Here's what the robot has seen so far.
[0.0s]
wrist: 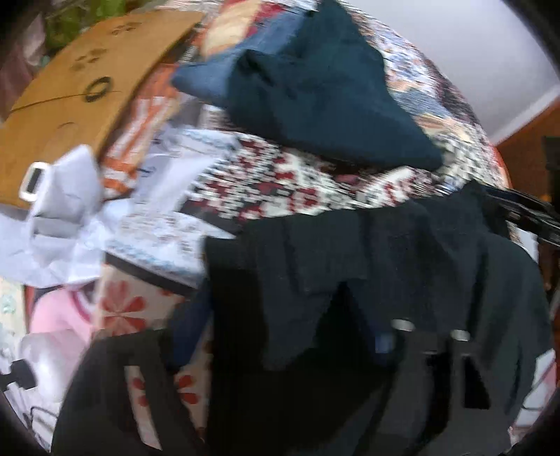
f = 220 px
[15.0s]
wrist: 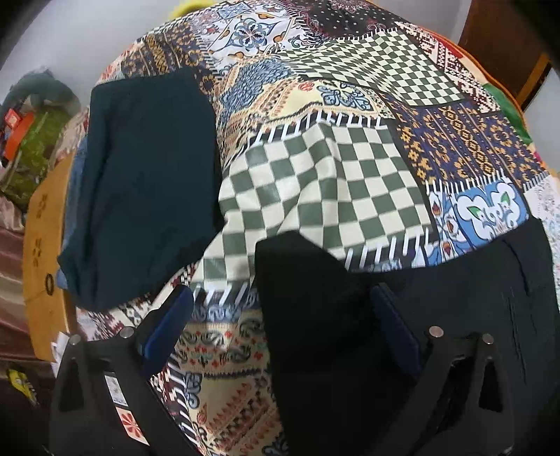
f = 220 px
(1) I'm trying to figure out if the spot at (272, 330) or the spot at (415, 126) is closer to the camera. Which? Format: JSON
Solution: {"answer": "spot at (272, 330)"}
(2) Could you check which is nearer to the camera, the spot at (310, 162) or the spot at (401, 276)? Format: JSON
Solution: {"answer": "spot at (401, 276)"}
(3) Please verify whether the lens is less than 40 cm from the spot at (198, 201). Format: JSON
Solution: {"answer": true}
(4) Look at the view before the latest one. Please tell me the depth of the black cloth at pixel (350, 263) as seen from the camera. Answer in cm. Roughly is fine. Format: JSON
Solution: {"answer_cm": 10}
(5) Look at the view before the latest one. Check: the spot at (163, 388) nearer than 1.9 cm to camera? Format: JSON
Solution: {"answer": false}
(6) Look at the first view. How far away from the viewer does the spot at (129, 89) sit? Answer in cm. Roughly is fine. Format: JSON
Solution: {"answer_cm": 17}
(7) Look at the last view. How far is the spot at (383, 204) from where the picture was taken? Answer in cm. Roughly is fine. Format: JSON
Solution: {"answer_cm": 13}
